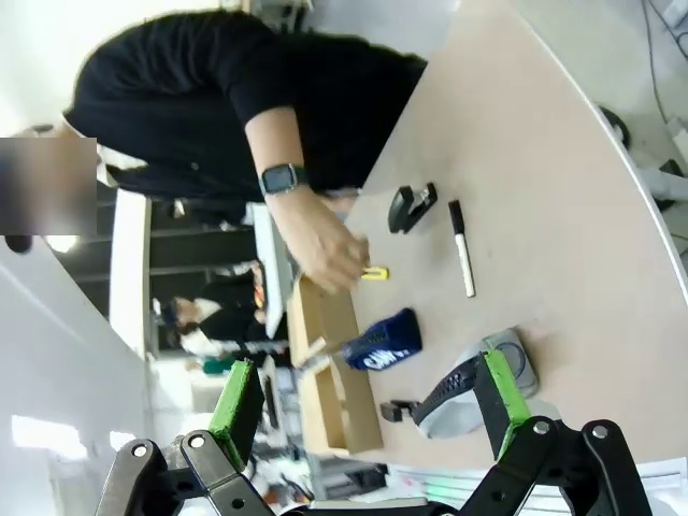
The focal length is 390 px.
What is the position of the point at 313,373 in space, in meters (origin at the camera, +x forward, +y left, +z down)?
(1.061, 0.085, 0.295)

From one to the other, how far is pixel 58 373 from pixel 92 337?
105.0 centimetres

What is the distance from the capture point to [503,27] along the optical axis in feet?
1.290

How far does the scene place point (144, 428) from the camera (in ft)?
15.281

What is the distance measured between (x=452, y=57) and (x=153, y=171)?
63.3 cm

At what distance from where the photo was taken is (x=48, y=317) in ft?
8.408

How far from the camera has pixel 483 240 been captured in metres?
0.491

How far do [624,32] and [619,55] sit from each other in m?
0.085

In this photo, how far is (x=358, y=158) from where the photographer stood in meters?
0.852

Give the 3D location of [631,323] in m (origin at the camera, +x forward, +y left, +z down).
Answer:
(0.286, -0.261, 0.051)

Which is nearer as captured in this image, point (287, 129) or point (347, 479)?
point (287, 129)

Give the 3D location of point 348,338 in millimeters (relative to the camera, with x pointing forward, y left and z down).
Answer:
(937, -12, 171)

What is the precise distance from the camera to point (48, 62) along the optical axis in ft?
8.948

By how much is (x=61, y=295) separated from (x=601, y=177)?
3.820 m

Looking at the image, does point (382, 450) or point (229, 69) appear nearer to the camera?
point (229, 69)

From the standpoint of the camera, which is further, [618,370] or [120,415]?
[120,415]

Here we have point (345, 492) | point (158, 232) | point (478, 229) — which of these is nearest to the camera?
point (478, 229)

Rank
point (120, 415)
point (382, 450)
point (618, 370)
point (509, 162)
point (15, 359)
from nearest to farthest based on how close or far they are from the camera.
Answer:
point (618, 370) < point (509, 162) < point (382, 450) < point (15, 359) < point (120, 415)

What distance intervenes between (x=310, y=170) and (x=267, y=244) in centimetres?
169.4

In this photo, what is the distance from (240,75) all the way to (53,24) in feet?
11.907

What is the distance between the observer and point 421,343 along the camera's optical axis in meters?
0.664

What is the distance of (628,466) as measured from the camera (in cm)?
6.9

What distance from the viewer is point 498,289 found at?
0.470 meters
